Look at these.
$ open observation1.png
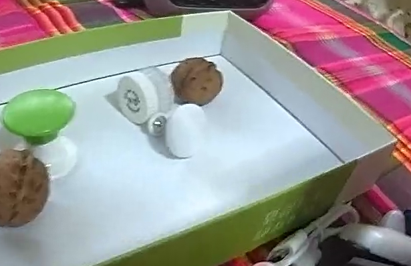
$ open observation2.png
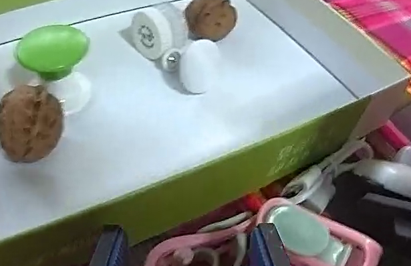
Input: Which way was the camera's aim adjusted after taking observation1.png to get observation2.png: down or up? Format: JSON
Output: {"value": "down"}
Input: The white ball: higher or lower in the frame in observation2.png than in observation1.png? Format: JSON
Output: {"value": "higher"}
